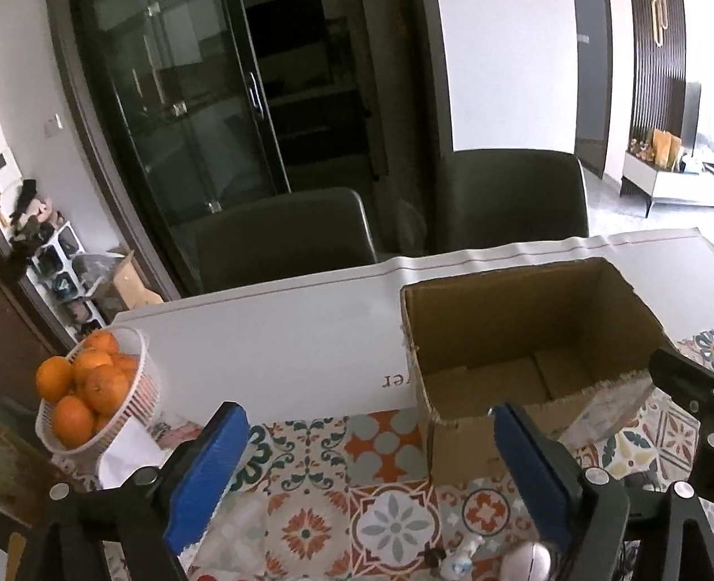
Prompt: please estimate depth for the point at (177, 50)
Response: 1031 millimeters

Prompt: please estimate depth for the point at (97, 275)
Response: 1355 millimeters

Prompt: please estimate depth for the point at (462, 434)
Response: 217 millimeters

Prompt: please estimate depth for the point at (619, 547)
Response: 38 millimeters

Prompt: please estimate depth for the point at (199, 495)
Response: 71 millimeters

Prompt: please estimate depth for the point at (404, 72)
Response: 1266 millimeters

